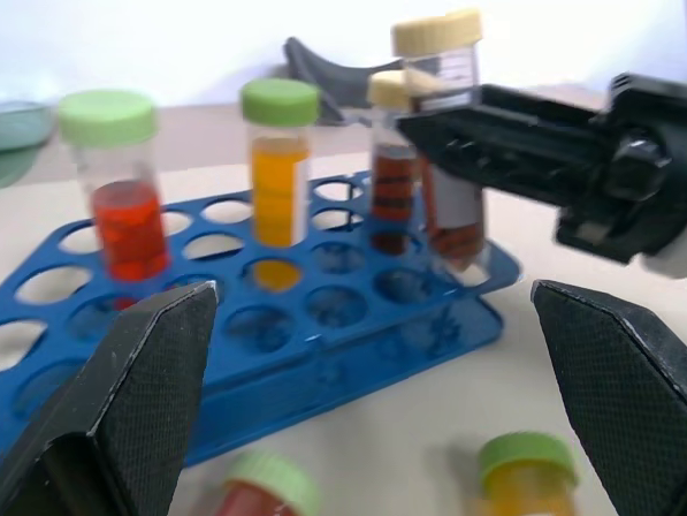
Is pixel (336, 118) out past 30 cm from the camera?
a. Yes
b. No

a. Yes

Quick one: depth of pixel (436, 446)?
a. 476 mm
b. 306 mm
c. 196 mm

c. 196 mm

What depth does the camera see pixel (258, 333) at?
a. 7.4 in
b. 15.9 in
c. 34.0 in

a. 7.4 in

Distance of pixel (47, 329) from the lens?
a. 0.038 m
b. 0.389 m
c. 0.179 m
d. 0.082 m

c. 0.179 m

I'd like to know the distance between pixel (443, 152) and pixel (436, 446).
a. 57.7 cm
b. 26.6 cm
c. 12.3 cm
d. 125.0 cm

c. 12.3 cm

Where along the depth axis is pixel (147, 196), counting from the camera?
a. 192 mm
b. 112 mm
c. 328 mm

a. 192 mm

